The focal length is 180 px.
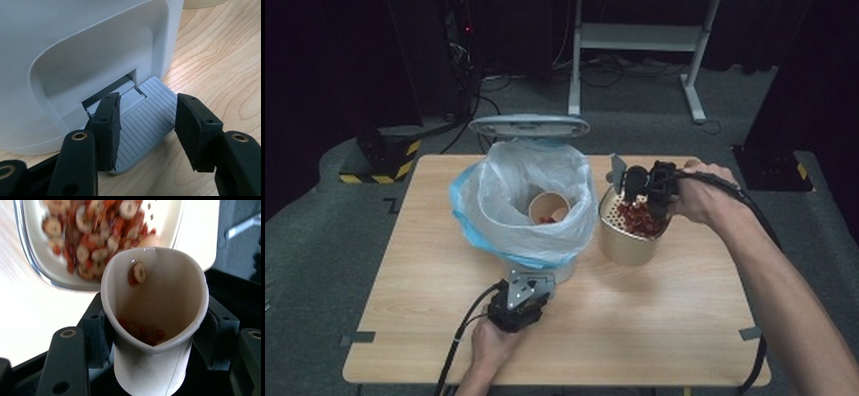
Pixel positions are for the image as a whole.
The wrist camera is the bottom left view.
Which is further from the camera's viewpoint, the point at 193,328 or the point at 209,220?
the point at 209,220

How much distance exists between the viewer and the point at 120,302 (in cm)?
11.9

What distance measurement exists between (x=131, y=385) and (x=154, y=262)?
2.90 inches

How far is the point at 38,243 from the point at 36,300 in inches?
6.23

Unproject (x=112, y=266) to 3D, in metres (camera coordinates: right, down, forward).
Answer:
(-0.009, -0.017, 0.094)

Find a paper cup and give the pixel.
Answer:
(154, 323)

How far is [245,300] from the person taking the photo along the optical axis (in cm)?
123.6

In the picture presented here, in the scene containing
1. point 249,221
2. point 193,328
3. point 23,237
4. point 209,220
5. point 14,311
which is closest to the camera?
point 193,328

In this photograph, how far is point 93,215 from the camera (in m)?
0.140

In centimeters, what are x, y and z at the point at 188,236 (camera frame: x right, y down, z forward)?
(12.1, -13.0, 36.7)

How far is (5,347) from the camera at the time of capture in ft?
0.924

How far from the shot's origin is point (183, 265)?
0.321 feet

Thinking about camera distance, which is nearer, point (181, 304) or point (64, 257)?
point (181, 304)

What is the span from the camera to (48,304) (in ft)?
0.934

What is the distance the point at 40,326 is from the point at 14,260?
115 millimetres

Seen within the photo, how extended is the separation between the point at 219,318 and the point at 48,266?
0.421ft

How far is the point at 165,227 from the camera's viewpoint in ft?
0.624

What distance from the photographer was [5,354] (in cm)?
28.7
